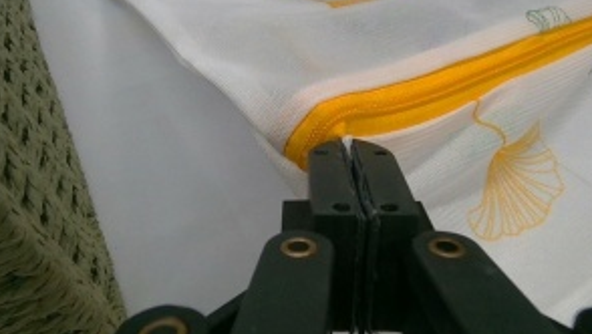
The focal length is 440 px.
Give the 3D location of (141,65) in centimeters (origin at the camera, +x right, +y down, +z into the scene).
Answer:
(-8.3, -5.5, 23.6)

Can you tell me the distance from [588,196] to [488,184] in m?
0.042

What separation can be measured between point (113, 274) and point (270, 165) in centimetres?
7.4

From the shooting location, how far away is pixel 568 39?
193 millimetres

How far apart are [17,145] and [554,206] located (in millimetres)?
185

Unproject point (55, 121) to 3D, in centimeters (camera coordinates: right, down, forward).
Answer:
(-9.7, -1.8, 17.7)

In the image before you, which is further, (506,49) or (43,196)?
(506,49)

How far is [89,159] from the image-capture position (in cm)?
19.2

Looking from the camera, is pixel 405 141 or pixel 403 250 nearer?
pixel 403 250

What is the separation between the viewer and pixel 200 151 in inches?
7.66

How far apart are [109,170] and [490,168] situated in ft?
0.521

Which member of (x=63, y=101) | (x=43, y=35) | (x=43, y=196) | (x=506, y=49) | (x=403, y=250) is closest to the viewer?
(x=403, y=250)

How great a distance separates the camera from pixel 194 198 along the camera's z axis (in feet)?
0.586

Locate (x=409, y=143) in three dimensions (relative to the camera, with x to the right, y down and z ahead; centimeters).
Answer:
(4.1, -0.8, 15.8)

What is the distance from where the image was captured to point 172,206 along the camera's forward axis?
17.6 centimetres

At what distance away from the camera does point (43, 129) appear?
150mm

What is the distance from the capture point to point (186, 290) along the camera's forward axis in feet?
0.502

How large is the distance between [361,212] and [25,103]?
0.125 meters

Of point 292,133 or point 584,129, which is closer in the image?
point 292,133

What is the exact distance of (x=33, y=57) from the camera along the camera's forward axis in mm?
194

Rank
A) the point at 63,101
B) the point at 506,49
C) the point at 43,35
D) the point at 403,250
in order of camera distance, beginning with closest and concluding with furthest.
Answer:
the point at 403,250
the point at 506,49
the point at 63,101
the point at 43,35

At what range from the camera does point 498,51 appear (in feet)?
0.582

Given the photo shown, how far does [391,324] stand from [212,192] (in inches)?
4.45
